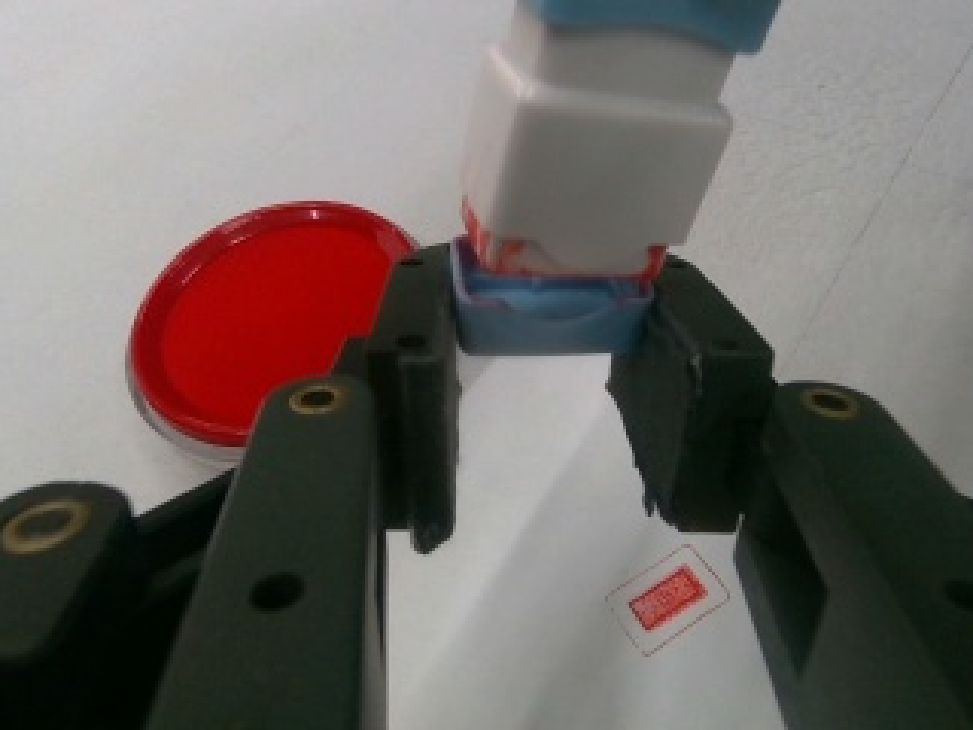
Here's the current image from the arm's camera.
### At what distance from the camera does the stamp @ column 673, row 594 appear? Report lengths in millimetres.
133

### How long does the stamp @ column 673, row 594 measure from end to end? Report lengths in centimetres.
2.1

